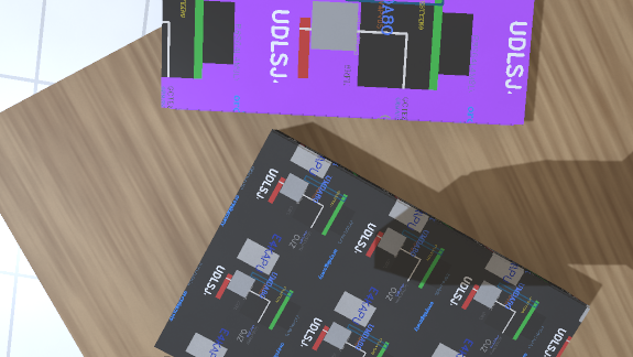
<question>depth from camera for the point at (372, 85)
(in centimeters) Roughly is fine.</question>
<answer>23</answer>
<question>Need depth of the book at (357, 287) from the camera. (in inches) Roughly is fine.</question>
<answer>9</answer>
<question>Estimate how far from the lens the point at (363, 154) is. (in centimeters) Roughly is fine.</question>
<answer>25</answer>
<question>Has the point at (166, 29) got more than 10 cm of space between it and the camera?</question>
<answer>yes</answer>
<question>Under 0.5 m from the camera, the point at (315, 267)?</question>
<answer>yes</answer>
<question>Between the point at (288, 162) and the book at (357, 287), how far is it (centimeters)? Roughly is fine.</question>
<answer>7</answer>
